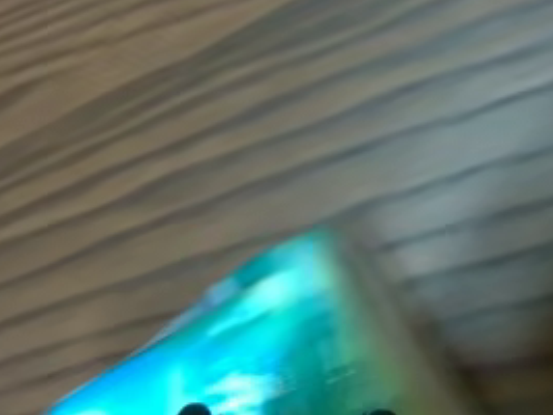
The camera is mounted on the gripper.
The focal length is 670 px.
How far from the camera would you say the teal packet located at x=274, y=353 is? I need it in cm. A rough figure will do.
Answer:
about 12 centimetres
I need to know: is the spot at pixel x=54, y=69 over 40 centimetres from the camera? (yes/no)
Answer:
no
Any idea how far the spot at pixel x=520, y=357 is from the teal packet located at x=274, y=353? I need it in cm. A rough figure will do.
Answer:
about 5 centimetres
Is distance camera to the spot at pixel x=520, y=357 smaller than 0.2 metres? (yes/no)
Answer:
yes
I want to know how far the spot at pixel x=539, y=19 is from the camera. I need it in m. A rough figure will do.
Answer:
about 0.13 metres
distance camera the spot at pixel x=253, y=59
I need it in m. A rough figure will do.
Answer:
about 0.15 metres
